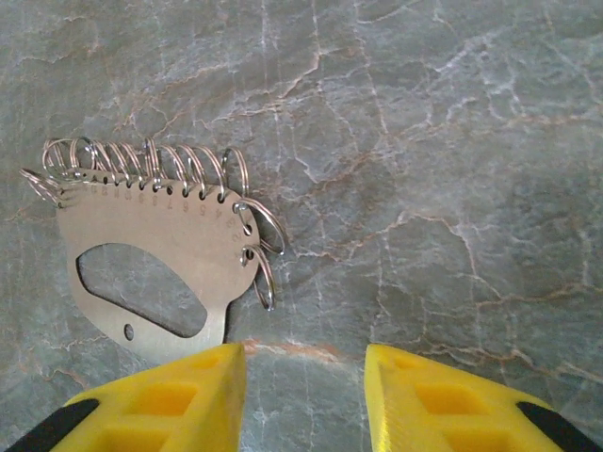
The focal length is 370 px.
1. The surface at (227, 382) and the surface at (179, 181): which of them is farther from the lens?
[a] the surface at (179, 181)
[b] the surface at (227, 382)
[a] the surface at (179, 181)
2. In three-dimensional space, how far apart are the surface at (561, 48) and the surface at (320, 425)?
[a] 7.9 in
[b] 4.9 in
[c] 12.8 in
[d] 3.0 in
[b] 4.9 in
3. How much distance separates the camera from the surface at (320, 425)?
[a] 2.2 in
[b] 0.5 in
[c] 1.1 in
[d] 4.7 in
[d] 4.7 in
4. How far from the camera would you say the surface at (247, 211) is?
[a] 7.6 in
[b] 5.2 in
[b] 5.2 in
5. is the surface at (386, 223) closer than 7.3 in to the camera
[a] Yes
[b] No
[a] Yes
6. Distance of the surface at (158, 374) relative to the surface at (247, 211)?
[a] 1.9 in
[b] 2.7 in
[b] 2.7 in
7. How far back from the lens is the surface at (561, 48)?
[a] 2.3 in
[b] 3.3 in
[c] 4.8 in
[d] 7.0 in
[b] 3.3 in
